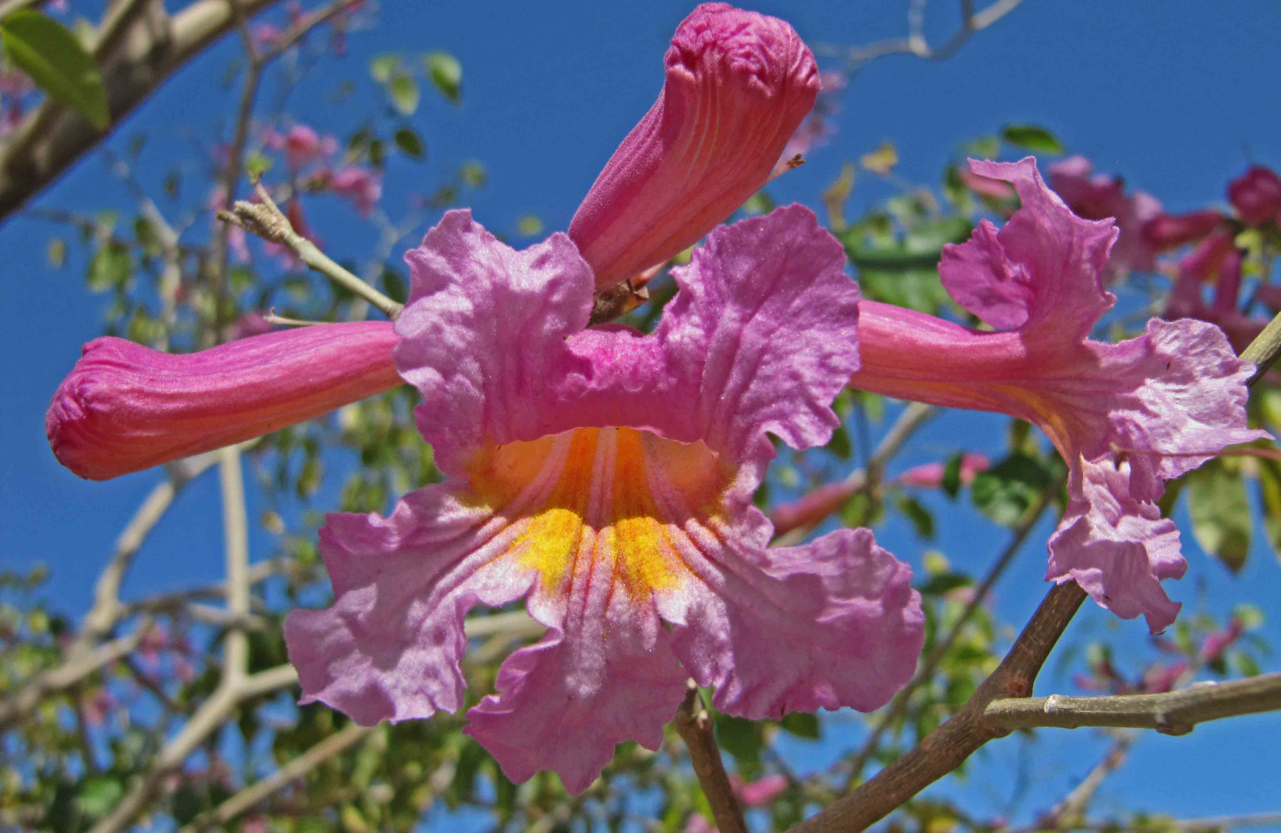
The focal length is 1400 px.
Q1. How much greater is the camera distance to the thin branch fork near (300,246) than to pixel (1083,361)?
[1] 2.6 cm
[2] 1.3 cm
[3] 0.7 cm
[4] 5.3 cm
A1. 1

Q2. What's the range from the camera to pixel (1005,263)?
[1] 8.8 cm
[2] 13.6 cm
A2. 2

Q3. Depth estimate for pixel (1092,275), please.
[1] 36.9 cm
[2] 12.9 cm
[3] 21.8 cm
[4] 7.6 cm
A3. 2

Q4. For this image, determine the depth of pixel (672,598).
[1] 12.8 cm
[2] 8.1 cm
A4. 1

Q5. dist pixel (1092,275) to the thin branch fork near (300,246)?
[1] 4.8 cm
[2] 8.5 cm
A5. 2

